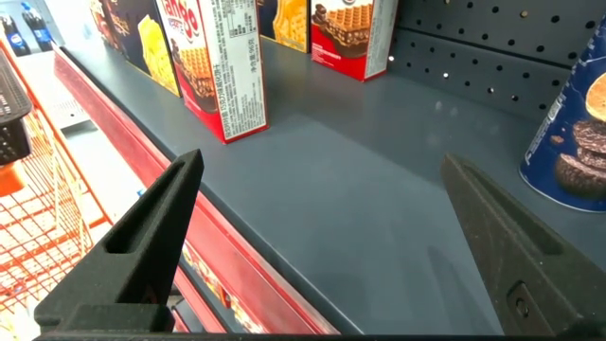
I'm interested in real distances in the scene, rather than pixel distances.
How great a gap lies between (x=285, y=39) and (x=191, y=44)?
0.849 ft

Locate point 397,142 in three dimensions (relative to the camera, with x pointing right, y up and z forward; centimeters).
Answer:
(9.5, 2.6, 30.7)

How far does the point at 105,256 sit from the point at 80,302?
0.041 feet

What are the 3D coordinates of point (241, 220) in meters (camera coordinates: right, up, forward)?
(-0.045, -0.039, 0.238)

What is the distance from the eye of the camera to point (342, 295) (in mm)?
195

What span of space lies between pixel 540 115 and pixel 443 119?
0.352ft

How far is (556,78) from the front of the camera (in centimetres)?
31.6

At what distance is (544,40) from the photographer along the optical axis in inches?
12.21

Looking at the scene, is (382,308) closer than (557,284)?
No

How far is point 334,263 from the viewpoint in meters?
0.21

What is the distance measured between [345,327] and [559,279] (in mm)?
135

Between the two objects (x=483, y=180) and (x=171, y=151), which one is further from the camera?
(x=171, y=151)

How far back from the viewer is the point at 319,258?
8.39 inches

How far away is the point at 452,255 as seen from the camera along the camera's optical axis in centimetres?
21.7

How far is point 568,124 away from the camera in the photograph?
232mm

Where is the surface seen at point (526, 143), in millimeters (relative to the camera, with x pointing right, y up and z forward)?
(230, 26, 313)

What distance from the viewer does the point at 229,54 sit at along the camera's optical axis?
257 mm

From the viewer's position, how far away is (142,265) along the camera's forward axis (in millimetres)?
75

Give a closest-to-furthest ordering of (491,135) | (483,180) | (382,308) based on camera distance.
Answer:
(483,180) → (382,308) → (491,135)

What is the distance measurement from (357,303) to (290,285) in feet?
0.14

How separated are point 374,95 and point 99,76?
14.34 inches

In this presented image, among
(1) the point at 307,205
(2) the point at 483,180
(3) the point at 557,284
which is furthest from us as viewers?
(1) the point at 307,205

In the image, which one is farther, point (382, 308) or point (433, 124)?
point (433, 124)
